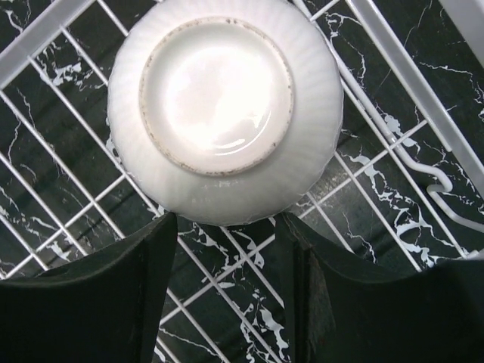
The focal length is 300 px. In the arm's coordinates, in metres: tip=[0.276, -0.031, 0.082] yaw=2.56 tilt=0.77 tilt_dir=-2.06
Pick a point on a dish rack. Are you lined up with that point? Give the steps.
Dish rack: pixel (48, 238)
Spot straight below the gripper: (226, 217)
Offset right in the image ≈ -0.146 m
Offset up in the image ≈ -0.035 m
Image right, in the arm's axes = (cos(yaw), sin(yaw)) = (cos(2.56), sin(2.56)) = (-0.836, 0.549)
Image up, in the arm's axes = (-sin(yaw), cos(yaw)) = (-0.549, -0.836)
Move = offset right × image right + offset up × image up = -0.146 × (-0.836, 0.549) + (-0.035) × (-0.549, -0.836) = (0.141, -0.051) m
Goal = tip + move = (0.276, -0.031) + (0.141, -0.051) = (0.417, -0.082) m
Distance to move = √(0.141² + (-0.051)²) = 0.150 m
Lined up (within 0.02 m)? 0.150 ≥ 0.02, so no
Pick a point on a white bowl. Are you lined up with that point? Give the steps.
White bowl: pixel (225, 91)
Spot straight below the gripper: (226, 217)
Offset right in the image ≈ 0.004 m
Offset up in the image ≈ 0.055 m
Image right, in the arm's axes = (cos(yaw), sin(yaw)) = (cos(2.56), sin(2.56)) = (-0.836, 0.549)
Image up, in the arm's axes = (-sin(yaw), cos(yaw)) = (-0.549, -0.836)
Move = offset right × image right + offset up × image up = 0.004 × (-0.836, 0.549) + 0.055 × (-0.549, -0.836) = (-0.034, -0.044) m
Goal = tip + move = (0.276, -0.031) + (-0.034, -0.044) = (0.242, -0.075) m
Distance to move = √((-0.034)² + (-0.044)²) = 0.056 m
Lined up (within 0.02 m)? 0.056 ≥ 0.02, so no
